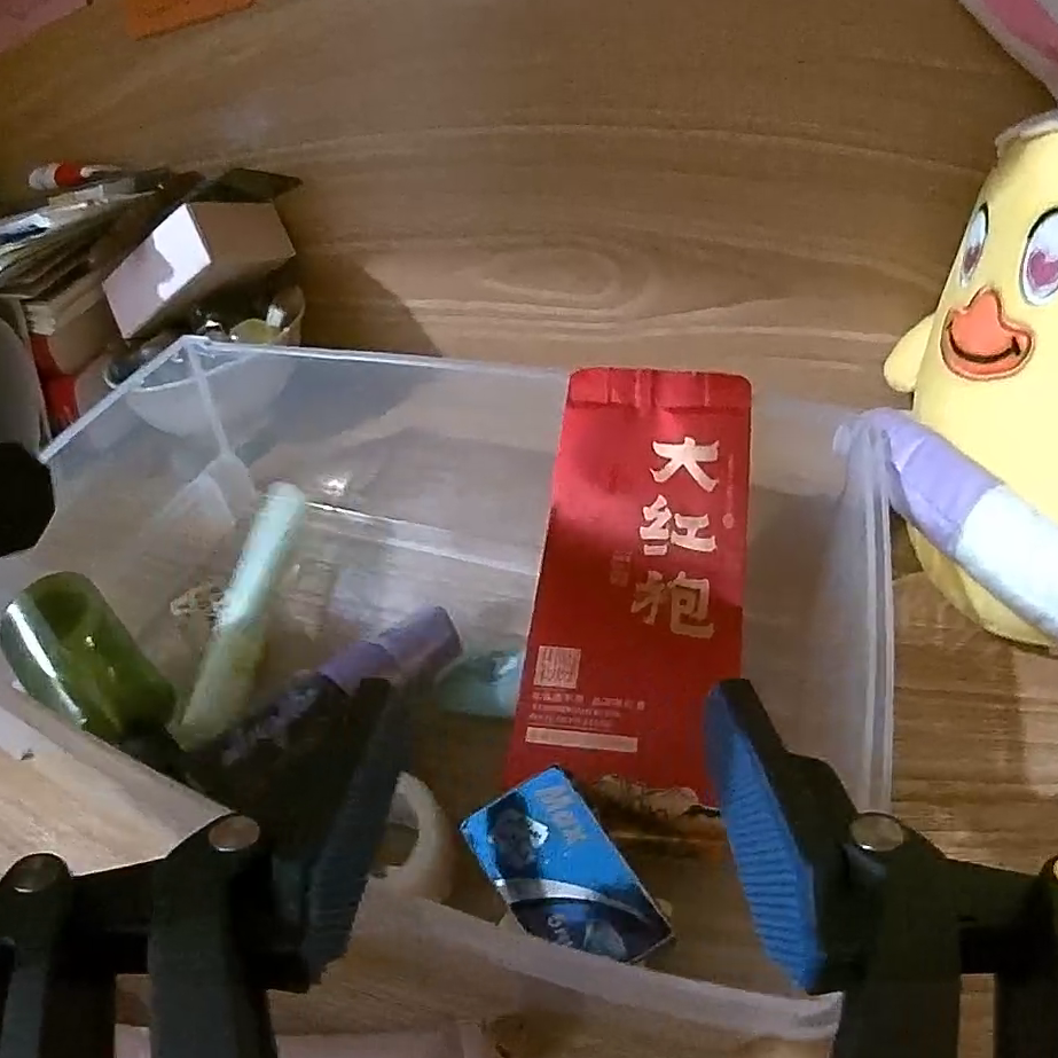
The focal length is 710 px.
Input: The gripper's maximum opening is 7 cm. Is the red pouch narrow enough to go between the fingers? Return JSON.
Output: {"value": true}
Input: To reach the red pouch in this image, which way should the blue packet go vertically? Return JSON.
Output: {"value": "up"}
